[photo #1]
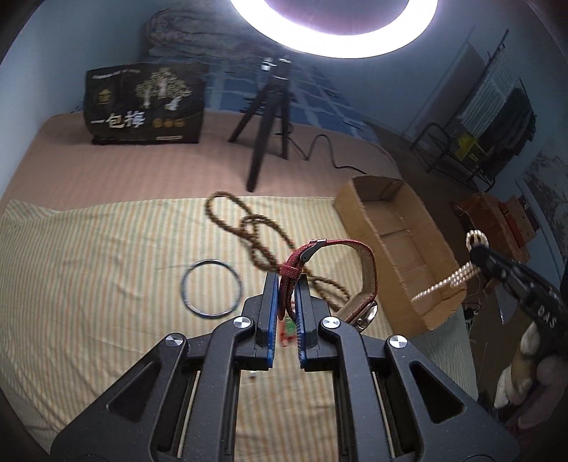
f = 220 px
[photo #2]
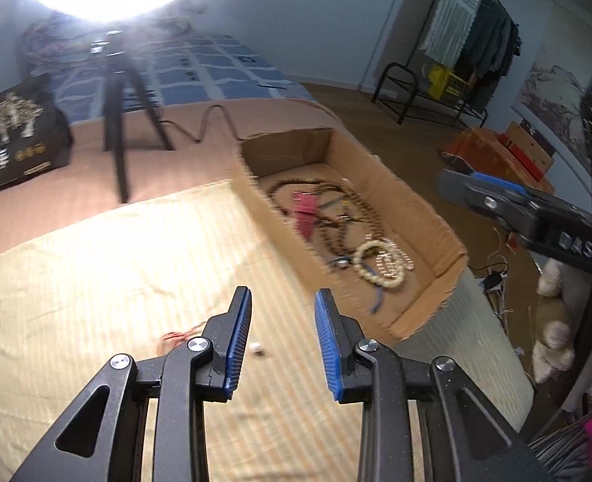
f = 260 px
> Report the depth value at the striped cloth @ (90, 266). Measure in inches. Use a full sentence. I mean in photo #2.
From the lens, the striped cloth @ (90, 266) is about 7.9 inches away.
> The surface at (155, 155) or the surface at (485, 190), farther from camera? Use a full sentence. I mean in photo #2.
In terms of distance to the camera, between the surface at (155, 155) and the surface at (485, 190) the larger belongs to the surface at (155, 155).
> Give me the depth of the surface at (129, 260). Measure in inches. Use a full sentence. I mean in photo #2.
Relative to the camera, the surface at (129, 260) sits at a depth of 8.6 inches.
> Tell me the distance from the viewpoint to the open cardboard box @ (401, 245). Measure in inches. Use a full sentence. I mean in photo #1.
As far as I can tell, the open cardboard box @ (401, 245) is 14.4 inches from the camera.
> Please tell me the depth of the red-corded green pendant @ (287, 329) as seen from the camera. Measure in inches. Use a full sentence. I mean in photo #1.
The range from the camera to the red-corded green pendant @ (287, 329) is 8.9 inches.
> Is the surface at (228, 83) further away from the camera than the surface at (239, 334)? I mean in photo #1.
yes
